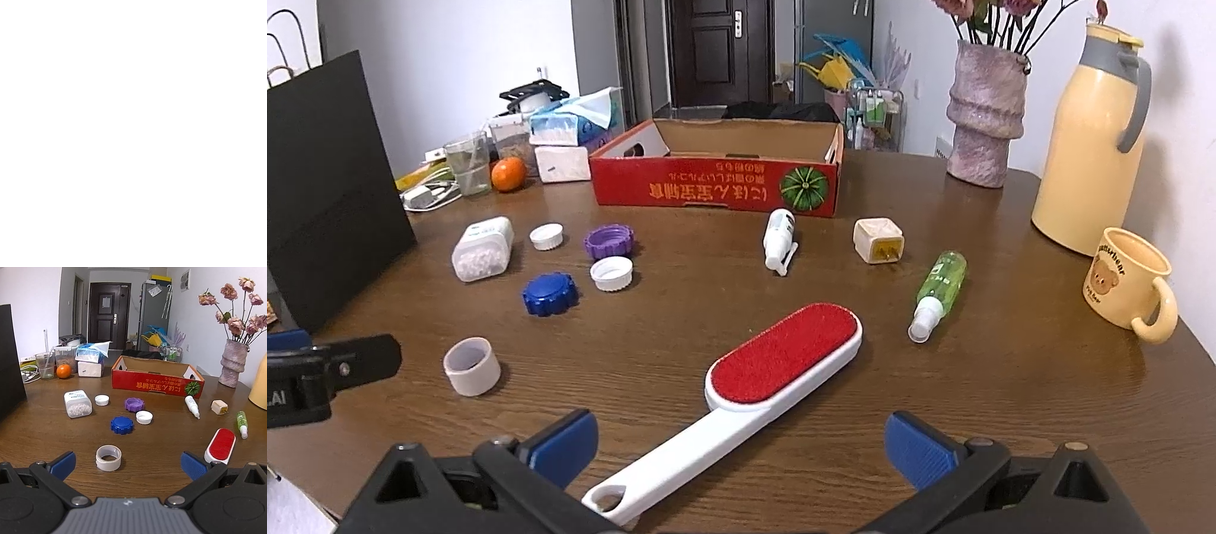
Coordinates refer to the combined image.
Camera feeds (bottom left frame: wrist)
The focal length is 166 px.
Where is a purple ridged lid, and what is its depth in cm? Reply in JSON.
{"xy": [134, 403], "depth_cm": 47.7}
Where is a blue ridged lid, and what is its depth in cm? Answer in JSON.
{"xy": [121, 424], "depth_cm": 37.8}
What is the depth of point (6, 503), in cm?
4.5
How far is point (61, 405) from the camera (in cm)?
46.8
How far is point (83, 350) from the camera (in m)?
0.615
